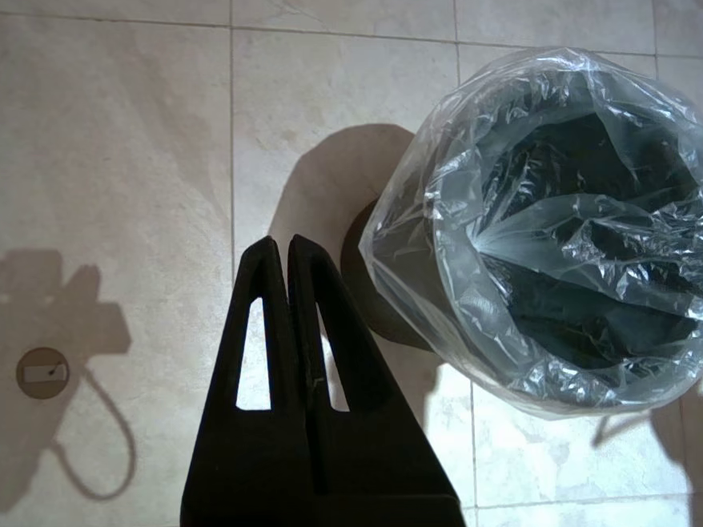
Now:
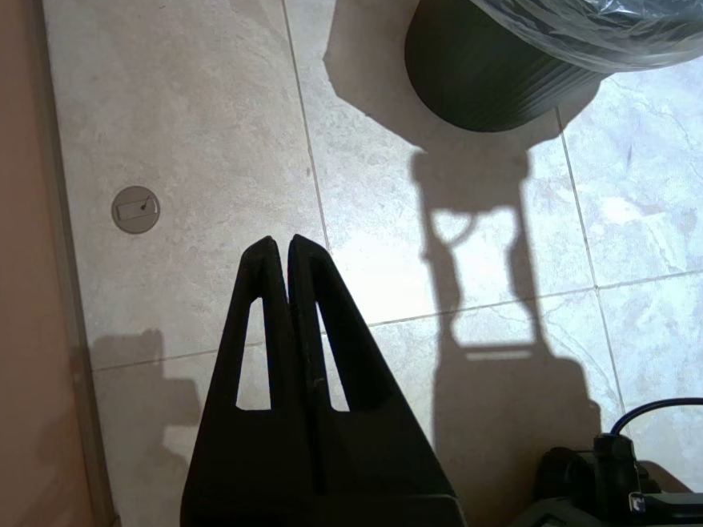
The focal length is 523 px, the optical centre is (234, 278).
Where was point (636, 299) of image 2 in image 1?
[508, 522]
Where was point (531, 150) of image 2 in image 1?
[440, 367]
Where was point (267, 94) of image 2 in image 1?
[200, 271]
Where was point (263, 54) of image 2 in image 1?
[203, 229]
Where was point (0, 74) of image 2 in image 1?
out of view
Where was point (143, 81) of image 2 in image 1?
[73, 235]
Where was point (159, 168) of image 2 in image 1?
[75, 331]
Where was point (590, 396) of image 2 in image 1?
out of view
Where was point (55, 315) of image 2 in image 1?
out of view
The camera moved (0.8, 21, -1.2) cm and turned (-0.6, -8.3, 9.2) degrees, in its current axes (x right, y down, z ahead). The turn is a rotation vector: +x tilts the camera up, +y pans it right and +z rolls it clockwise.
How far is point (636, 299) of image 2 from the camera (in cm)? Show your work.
Match in image 1: (508, 522)
Lens distortion: too large to triangulate
Depth ≈ 60.4 cm
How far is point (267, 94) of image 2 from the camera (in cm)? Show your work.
Match in image 1: (200, 271)
Lens distortion: small
Without the rotation = (200, 271) rotated by (0.6, 8.3, -9.2) degrees = (274, 265)
Disparity in y = 265 - 94 = 171 px
Pixels from centre = 265 - 278 = -13 px
Depth = (focal length · move down - pixels from centre · move ahead) / disparity = (523 · 21 - (-13) · (-1.2)) / 171 = (10983 - 15.6) / 171 = 10967.4 / 171 = 64.1 cm
